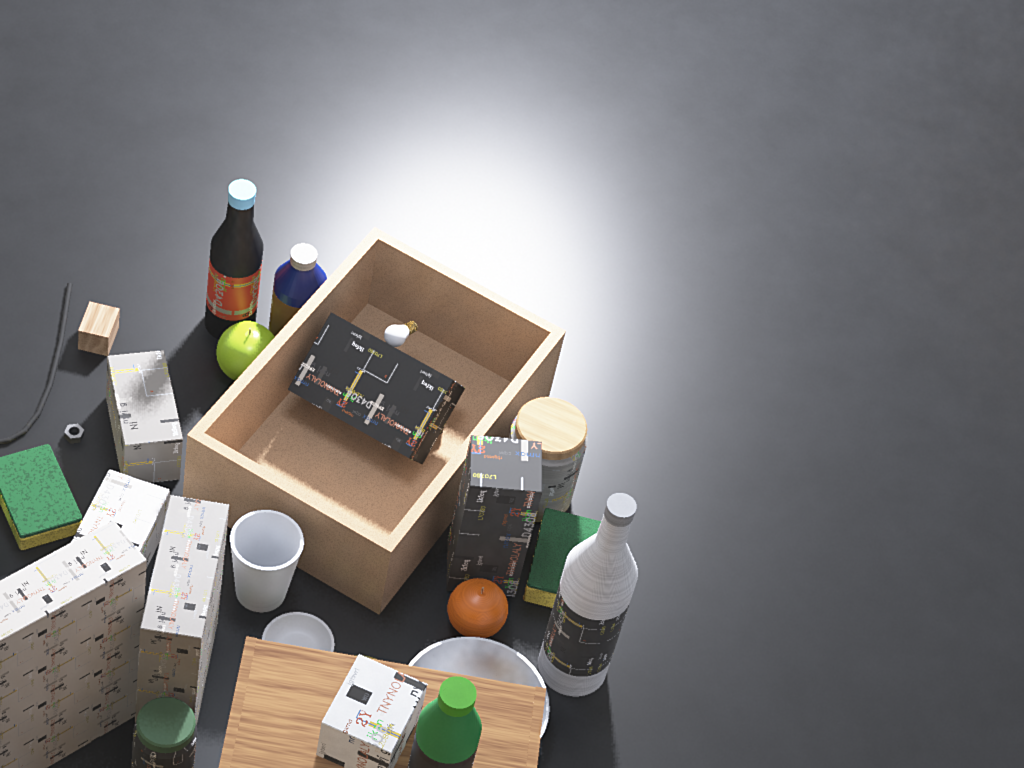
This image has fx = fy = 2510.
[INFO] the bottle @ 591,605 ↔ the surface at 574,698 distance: 0.17 m
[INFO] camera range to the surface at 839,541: 2.89 m
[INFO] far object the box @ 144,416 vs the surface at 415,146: the surface at 415,146
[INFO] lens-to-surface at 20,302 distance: 2.94 m
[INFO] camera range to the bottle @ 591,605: 2.57 m
